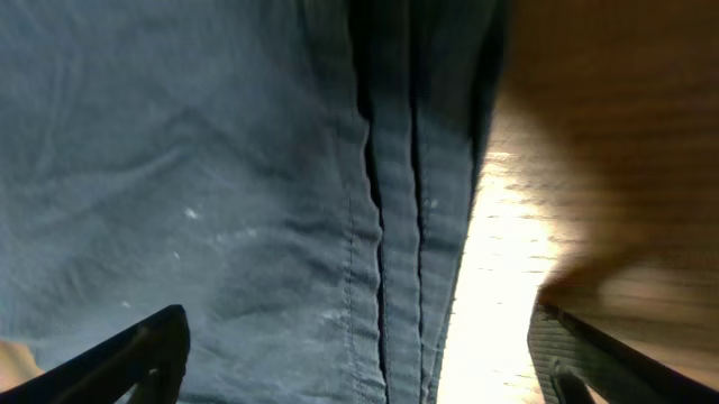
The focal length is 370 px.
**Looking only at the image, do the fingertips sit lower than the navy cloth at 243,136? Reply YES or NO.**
YES

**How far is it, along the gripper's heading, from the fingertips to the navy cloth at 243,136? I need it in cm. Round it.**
4 cm

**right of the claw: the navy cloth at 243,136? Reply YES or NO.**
NO

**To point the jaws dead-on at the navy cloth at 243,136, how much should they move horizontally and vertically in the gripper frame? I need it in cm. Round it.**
left by 4 cm / up by 4 cm

